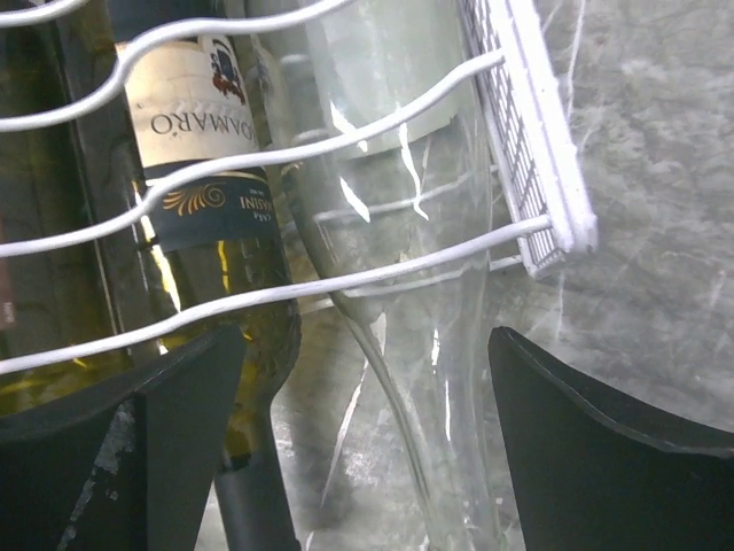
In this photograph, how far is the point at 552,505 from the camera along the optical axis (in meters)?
0.09

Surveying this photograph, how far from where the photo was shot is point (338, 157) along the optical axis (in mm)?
253

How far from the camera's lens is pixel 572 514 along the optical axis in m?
0.08

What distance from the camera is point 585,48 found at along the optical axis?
23.0 centimetres

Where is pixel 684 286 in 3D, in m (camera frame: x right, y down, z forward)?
(0.140, 0.005, 0.215)

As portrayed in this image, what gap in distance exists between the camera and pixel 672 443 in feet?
0.20

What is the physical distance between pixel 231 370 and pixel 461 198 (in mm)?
143

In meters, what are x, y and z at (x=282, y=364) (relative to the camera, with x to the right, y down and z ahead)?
(-0.035, 0.037, 0.207)

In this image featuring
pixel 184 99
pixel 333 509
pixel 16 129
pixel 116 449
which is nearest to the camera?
pixel 116 449

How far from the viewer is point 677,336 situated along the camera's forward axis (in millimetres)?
214

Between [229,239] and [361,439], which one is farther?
[361,439]

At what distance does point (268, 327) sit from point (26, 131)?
14.2 centimetres

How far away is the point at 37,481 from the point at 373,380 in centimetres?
18.8

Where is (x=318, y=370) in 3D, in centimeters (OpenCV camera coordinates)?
(-2.5, 4.8, 25.2)

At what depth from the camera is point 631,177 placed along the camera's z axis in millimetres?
222

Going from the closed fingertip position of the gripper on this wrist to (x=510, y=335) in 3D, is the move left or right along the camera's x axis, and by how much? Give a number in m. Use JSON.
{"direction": "right", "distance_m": 0.040}

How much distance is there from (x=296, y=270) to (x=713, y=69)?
216mm

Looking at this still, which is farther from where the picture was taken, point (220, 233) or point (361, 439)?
point (361, 439)

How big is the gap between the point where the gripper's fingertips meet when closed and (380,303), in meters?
0.10

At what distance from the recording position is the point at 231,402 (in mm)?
143

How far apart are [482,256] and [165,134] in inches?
5.72

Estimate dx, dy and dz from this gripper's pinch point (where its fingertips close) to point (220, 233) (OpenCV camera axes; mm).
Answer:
(-54, -34, 41)

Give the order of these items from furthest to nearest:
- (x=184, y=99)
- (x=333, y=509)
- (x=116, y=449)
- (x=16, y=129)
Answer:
(x=333, y=509), (x=16, y=129), (x=184, y=99), (x=116, y=449)

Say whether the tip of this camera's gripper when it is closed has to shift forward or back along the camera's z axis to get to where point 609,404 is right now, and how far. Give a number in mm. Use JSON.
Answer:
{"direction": "back", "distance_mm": 63}

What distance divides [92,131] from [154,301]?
0.07 m

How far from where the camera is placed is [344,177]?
25.2 centimetres

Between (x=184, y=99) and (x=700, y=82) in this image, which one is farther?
(x=700, y=82)
